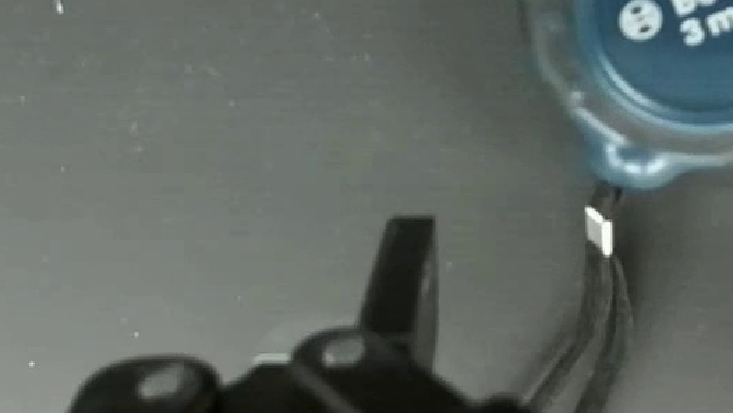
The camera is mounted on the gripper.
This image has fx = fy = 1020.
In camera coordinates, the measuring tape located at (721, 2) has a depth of 0.145 m.
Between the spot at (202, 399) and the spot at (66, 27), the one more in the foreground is the spot at (202, 399).
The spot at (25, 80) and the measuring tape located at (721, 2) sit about 0.146 m from each other.
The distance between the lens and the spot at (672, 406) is 0.230 m.
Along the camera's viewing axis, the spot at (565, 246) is 0.216 m out.
